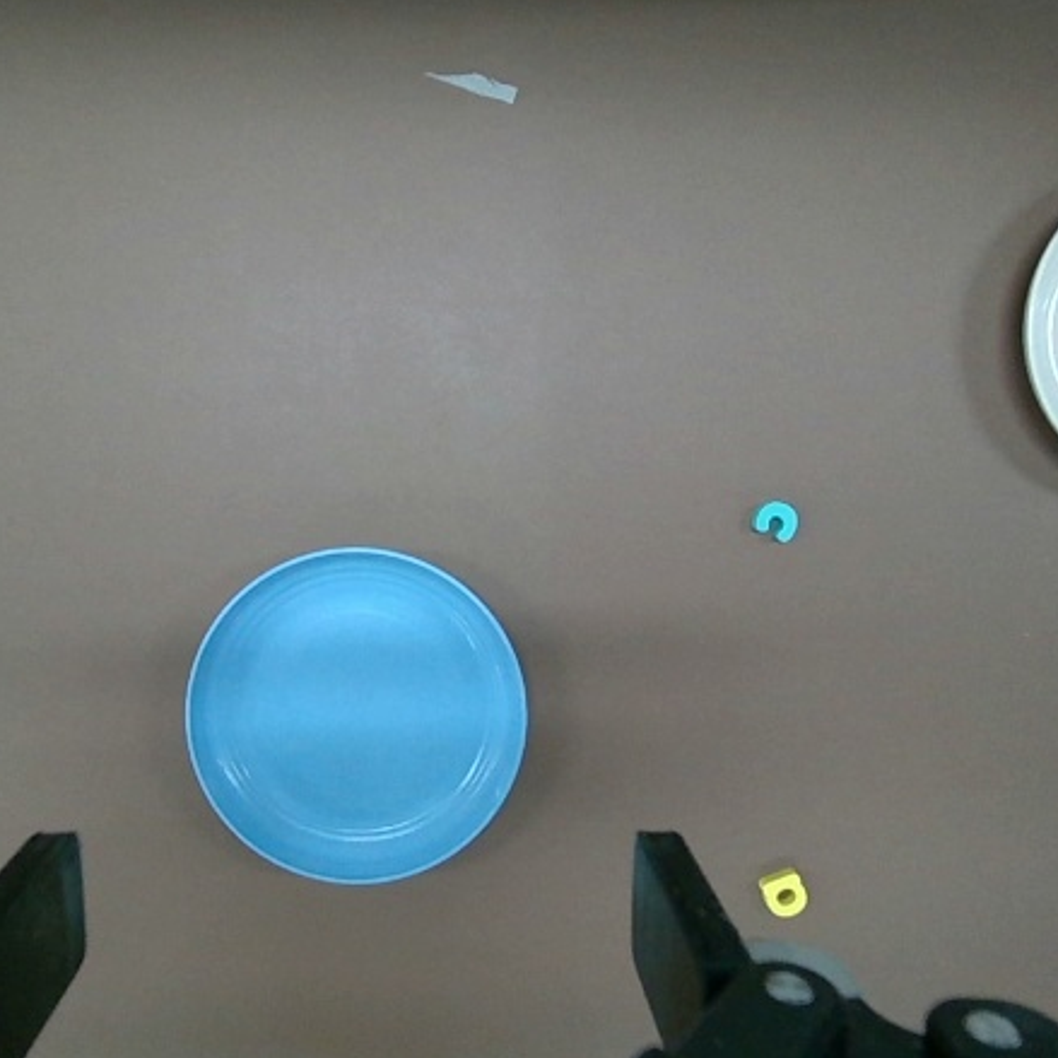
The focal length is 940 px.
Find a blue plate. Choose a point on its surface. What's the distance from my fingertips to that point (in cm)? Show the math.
Where the fingertips would meet: pixel (360, 852), depth ~ 16.4 cm
Blue plate: pixel (355, 692), depth ~ 55.9 cm
Ahead = object depth - fingertip depth = 55.9 - 16.4 = 39.5 cm
Right of the fingertips ~ -2.8 cm
Down from the fingertips ~ 5.3 cm
Straight-line distance = sqrt(ahead**2 + right**2 + down**2) = sqrt(39.5**2 + (-2.8)**2 + 5.3**2) = 40.0 cm
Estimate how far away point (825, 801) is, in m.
0.57
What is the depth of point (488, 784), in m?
0.55
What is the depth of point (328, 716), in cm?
55.9
